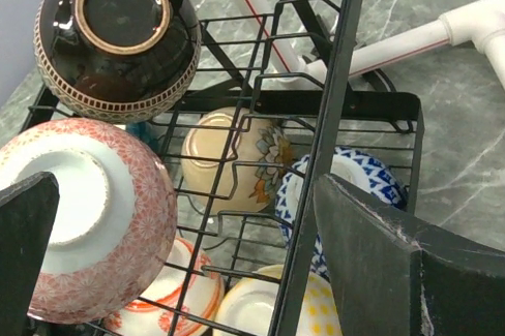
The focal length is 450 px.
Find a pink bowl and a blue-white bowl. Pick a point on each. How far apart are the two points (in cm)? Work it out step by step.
Pink bowl: at (111, 242), depth ~ 21.4 cm
Blue-white bowl: at (357, 166), depth ~ 36.7 cm
Difference in the image plane ~ 17.2 cm
Depth difference = 36.7 - 21.4 = 15.3 cm
Straight-line distance = sqrt(difference in the image plane**2 + depth difference**2) = sqrt(17.2**2 + 15.3**2) = 23.0 cm
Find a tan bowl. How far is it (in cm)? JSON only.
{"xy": [260, 143], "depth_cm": 42.2}
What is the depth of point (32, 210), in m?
0.129
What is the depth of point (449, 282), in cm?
6.8
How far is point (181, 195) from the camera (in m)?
0.526
